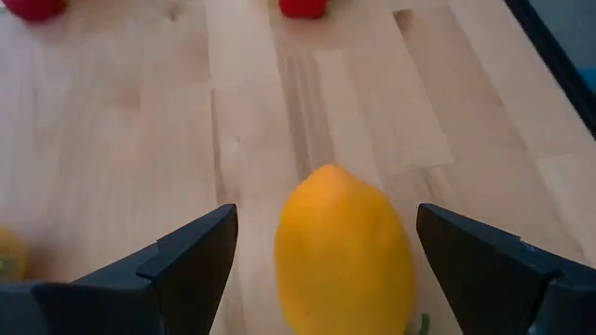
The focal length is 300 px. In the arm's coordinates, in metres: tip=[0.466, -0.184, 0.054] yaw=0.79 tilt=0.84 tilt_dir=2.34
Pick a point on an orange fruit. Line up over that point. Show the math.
Orange fruit: pixel (345, 247)
Spot straight below the gripper: (328, 223)
Gap right in the image ≈ 0.006 m
Gap up in the image ≈ -0.009 m
Image right, in the arm's axes = (cos(yaw), sin(yaw)) = (cos(0.79), sin(0.79)) = (0.704, 0.710)
Image up, in the arm's axes = (-sin(yaw), cos(yaw)) = (-0.710, 0.704)
Move = gap right × image right + gap up × image up = 0.006 × (0.704, 0.710) + (-0.009) × (-0.710, 0.704) = (0.011, -0.002) m
Goal = tip + move = (0.466, -0.184) + (0.011, -0.002) = (0.477, -0.186) m
Length of the move = √(0.011² + (-0.002)²) = 0.011 m
Lined up before moving (within 0.02 m)? 0.011 < 0.02, so yes
